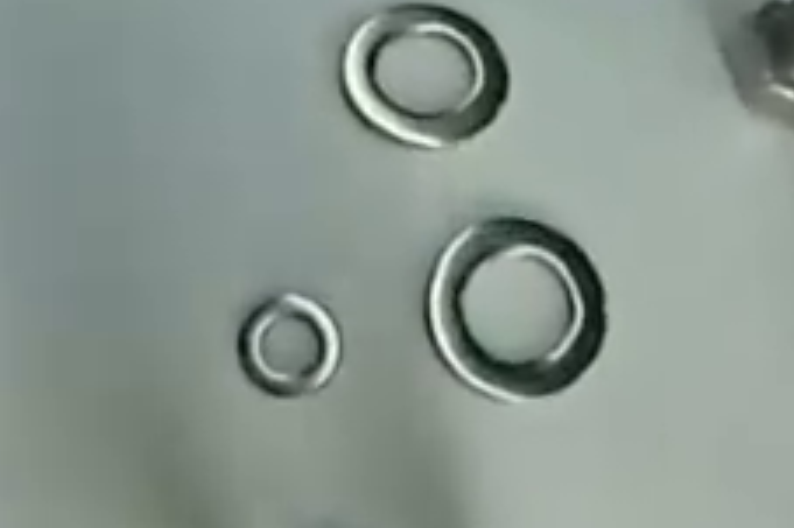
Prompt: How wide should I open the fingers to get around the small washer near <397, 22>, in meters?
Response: About 0.035 meters across.

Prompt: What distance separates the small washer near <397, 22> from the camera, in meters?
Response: 0.157 meters from the camera.

